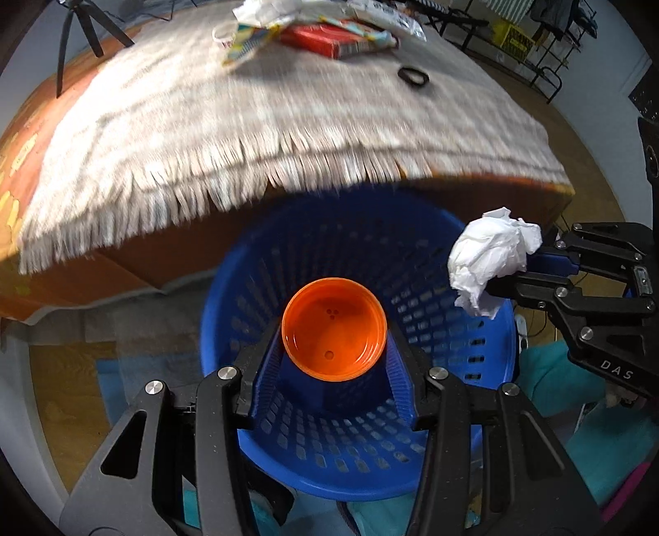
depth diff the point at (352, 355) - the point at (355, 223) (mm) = -122
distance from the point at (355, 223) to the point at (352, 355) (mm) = 146
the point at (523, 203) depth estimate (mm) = 240
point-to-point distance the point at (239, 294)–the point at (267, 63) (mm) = 204
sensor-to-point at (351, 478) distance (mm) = 135
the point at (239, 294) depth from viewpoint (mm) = 185
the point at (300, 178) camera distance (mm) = 133
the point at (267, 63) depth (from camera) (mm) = 173
